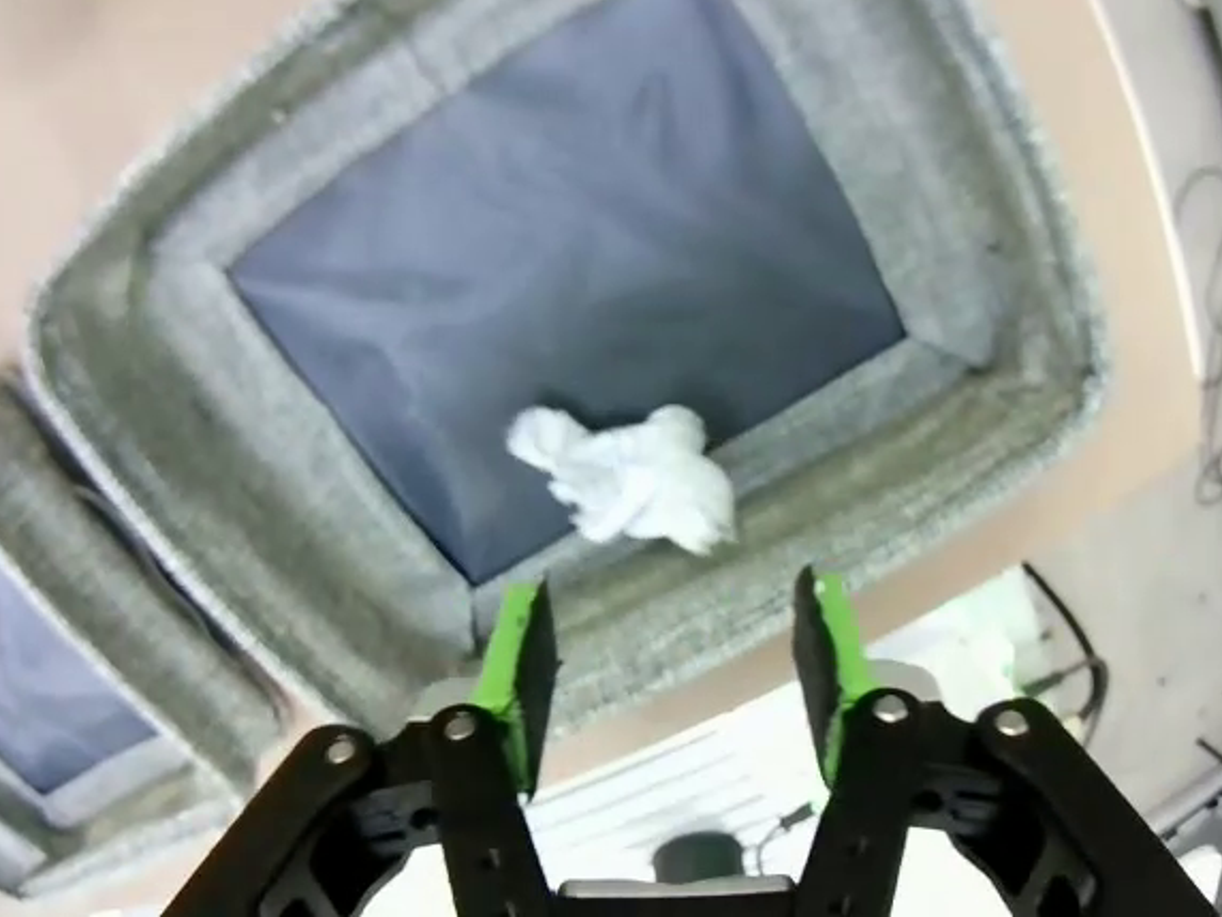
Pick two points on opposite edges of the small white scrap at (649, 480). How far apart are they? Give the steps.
Physical size ≈ 6.3 cm
Opposite edges: (550, 480), (729, 480)
Size in the image = 729 - 550 = 179 px
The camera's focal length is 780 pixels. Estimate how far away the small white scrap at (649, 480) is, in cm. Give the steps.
Depth = focal length × physical size / size in the image = 780 × 6.3 / 179 = 27.5 cm
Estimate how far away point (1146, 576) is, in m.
1.427
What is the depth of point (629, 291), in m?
0.274
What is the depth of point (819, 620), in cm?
12.6
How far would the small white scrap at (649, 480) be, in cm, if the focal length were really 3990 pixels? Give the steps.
Depth = focal length × physical size / size in the image = 3990 × 6.3 / 179 = 140.4 cm
